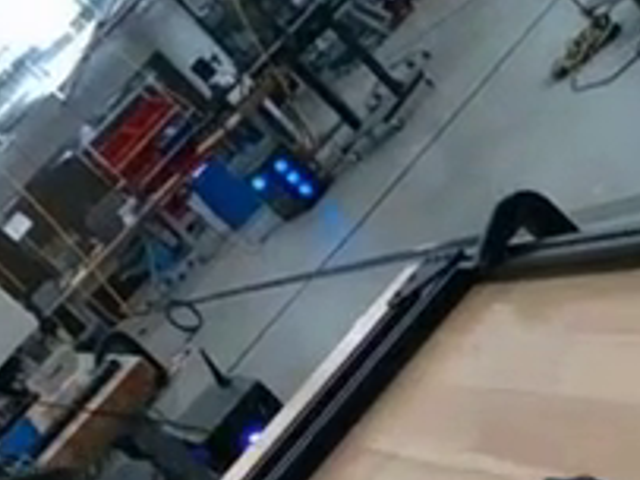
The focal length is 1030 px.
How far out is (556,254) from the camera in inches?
27.95

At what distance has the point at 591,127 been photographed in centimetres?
388.7

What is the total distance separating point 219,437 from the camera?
2576mm

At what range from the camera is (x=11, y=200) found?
492.4 centimetres

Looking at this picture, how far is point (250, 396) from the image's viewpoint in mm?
2645

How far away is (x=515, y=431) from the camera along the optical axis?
1.898ft

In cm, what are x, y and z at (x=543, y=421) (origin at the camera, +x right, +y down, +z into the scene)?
(12.2, 10.0, 56.3)

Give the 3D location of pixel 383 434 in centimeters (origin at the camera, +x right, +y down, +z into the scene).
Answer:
(4.4, 13.8, 72.4)

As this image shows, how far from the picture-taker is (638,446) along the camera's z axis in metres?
0.476

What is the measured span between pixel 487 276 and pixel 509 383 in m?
0.181

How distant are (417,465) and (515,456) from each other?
0.102 meters

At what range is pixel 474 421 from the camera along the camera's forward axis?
24.77 inches

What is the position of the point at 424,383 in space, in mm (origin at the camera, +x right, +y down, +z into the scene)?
(74, 104, 742)

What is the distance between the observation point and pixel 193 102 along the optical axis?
5.223 meters
